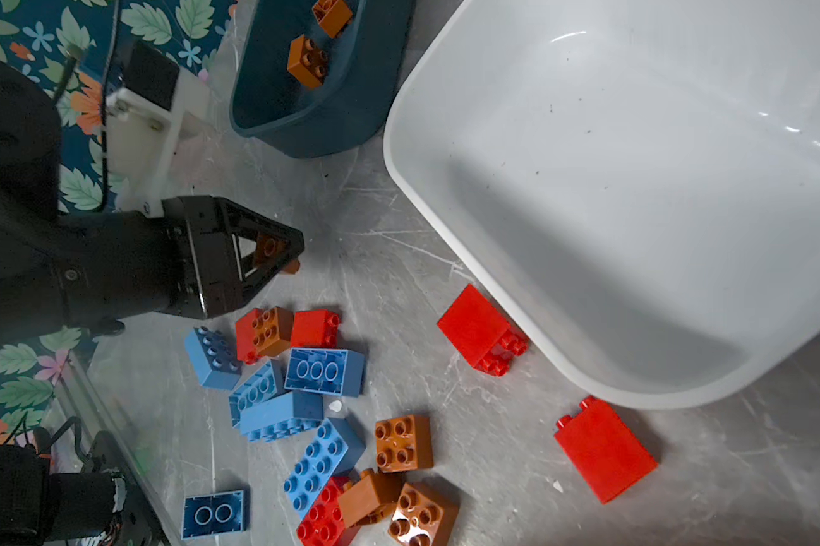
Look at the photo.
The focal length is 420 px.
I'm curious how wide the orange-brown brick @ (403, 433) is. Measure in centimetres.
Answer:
Roughly 3.6 cm.
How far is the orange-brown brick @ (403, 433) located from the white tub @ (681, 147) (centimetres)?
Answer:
Roughly 22.0 cm.
